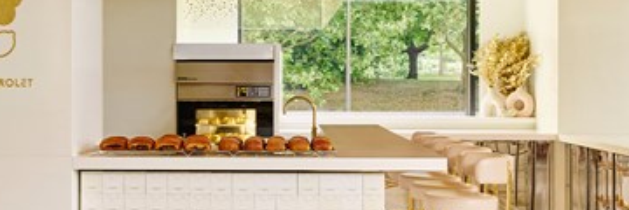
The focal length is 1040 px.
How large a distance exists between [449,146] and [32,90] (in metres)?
2.72

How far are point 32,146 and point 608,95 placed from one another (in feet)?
16.6

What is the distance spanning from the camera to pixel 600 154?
24.5 ft

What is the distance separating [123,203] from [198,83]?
9.83ft

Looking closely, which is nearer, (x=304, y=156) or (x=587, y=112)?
(x=304, y=156)

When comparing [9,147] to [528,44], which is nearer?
[9,147]

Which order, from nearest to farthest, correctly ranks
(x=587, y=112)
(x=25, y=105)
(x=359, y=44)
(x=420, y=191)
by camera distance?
(x=25, y=105), (x=420, y=191), (x=587, y=112), (x=359, y=44)

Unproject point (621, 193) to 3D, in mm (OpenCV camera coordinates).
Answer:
(2042, 588, 7100)

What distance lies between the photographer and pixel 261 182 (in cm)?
474

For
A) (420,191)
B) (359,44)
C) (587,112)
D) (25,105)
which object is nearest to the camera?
(25,105)

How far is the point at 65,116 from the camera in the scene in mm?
4738

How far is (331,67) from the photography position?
384 inches

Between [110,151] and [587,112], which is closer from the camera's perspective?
[110,151]

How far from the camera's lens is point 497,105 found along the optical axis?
29.7 feet

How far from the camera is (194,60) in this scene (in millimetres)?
7567

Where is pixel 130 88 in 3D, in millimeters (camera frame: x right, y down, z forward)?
(-1323, -119, 7397)

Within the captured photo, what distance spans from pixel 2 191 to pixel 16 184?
7 centimetres

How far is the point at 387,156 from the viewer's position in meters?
4.77

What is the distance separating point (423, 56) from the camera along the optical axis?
9737 mm

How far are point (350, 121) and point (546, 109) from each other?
73.1 inches

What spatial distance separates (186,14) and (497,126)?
289cm

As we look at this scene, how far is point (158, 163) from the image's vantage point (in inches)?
185

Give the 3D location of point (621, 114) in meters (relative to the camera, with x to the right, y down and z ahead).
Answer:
(2.38, 0.07, 8.26)
